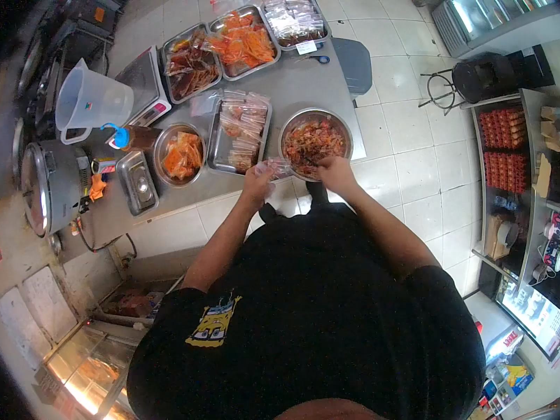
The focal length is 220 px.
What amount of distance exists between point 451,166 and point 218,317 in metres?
1.97

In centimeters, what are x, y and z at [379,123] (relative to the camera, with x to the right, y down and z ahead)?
(71.3, -63.0, 135.3)

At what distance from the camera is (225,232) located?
495mm

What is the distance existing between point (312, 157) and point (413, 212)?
1279 mm

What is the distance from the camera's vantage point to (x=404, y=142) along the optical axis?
1.36 meters

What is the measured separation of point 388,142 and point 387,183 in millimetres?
308

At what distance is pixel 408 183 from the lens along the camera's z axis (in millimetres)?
1421

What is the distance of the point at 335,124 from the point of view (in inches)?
24.16

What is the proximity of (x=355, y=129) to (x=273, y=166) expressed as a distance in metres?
0.32

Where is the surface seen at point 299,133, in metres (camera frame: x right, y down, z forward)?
(0.057, -0.236, 0.632)

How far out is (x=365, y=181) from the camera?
1.46 m

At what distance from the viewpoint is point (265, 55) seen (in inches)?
21.01

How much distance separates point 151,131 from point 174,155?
0.15 meters

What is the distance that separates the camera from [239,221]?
51.3 cm

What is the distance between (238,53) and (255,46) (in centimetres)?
6.8

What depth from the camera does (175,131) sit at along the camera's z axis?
0.62m

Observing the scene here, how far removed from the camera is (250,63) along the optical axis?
1.953 feet

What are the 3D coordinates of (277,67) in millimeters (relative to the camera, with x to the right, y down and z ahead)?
(-18, -473, 601)
